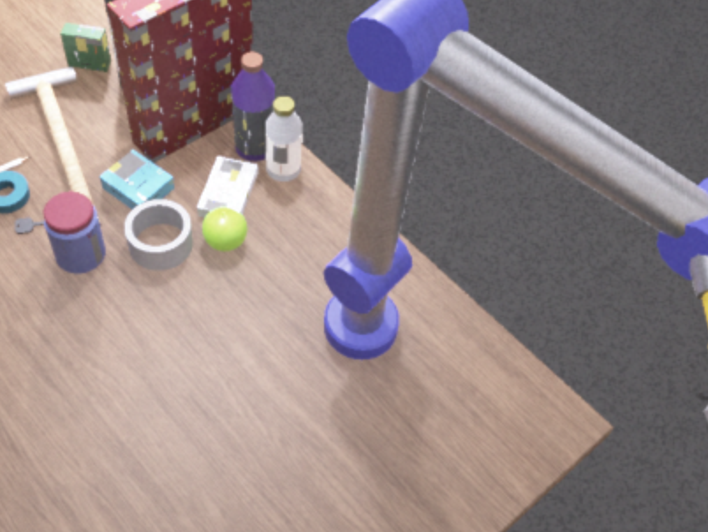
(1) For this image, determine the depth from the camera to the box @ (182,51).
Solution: ~1.42 meters
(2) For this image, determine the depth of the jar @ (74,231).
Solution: ~1.34 meters
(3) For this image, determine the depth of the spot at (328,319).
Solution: ~1.36 meters
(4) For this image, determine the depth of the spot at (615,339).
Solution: ~2.24 meters
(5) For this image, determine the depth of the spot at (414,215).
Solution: ~2.41 meters
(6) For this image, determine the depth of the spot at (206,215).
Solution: ~1.44 meters
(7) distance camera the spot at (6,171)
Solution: ~1.50 meters
